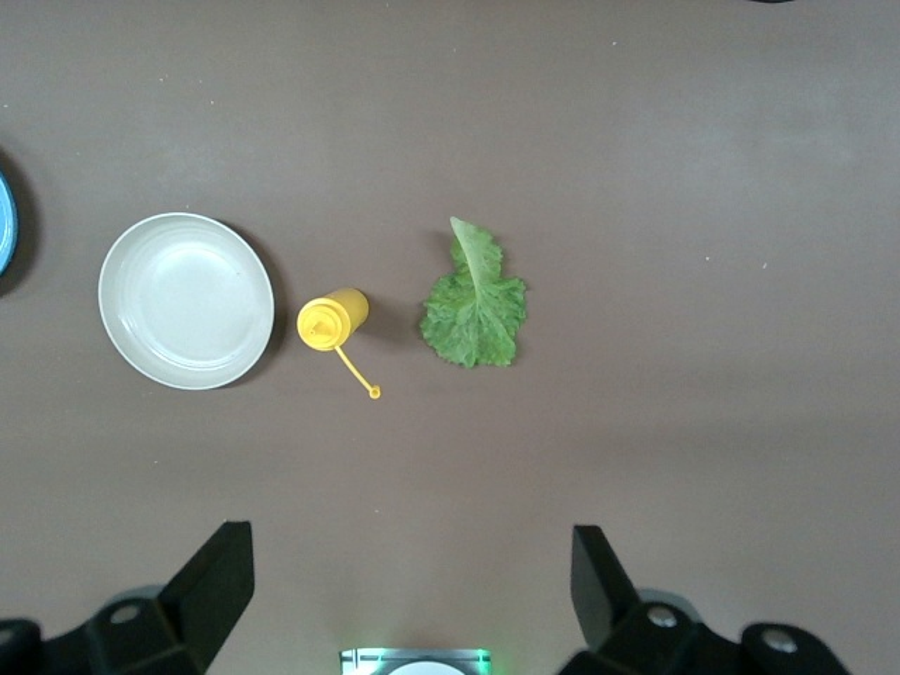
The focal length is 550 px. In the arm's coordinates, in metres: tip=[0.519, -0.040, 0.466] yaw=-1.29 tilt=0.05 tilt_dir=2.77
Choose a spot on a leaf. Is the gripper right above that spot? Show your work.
Leaf: at (473, 319)
Going straight down, the gripper lands at: (453, 328)
Error right in the image ≈ 0.023 m
Error up in the image ≈ 0.010 m
Image right, in the arm's axes = (cos(yaw), sin(yaw)) = (cos(-1.29), sin(-1.29)) = (0.277, -0.961)
Image up, in the arm's axes = (-sin(yaw), cos(yaw)) = (0.961, 0.277)
Move = error right × image right + error up × image up = 0.023 × (0.277, -0.961) + 0.010 × (0.961, 0.277) = (0.016, -0.019) m
New position = tip + move = (0.519, -0.040) + (0.016, -0.019) = (0.535, -0.059) m
Length of the move = √(0.016² + (-0.019)²) = 0.025 m
Lined up (within 0.02 m)? 0.025 ≥ 0.02, so no
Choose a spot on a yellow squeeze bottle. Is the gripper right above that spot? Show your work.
Yellow squeeze bottle: at (329, 319)
Going straight down, the gripper lands at: (453, 328)
Error right in the image ≈ -0.104 m
Error up in the image ≈ 0.028 m
Image right, in the arm's axes = (cos(yaw), sin(yaw)) = (cos(-1.29), sin(-1.29)) = (0.277, -0.961)
Image up, in the arm's axes = (-sin(yaw), cos(yaw)) = (0.961, 0.277)
Move = error right × image right + error up × image up = -0.104 × (0.277, -0.961) + 0.028 × (0.961, 0.277) = (-0.002, 0.108) m
New position = tip + move = (0.519, -0.040) + (-0.002, 0.108) = (0.517, 0.068) m
Length of the move = √((-0.002)² + 0.108²) = 0.108 m
Lined up (within 0.02 m)? 0.108 ≥ 0.02, so no
